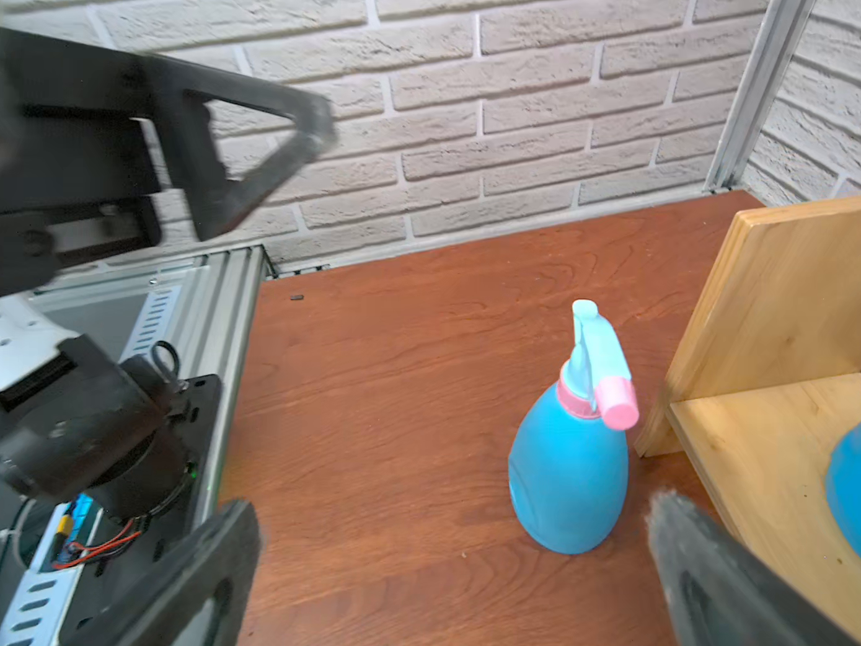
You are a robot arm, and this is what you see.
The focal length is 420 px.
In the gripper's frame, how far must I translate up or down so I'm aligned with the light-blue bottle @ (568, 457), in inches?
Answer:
You'd move 4.3 in down.
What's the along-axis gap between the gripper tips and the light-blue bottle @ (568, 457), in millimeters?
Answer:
About 118 mm, forward only.
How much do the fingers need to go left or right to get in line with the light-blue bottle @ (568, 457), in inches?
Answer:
Roughly 2.5 in right.
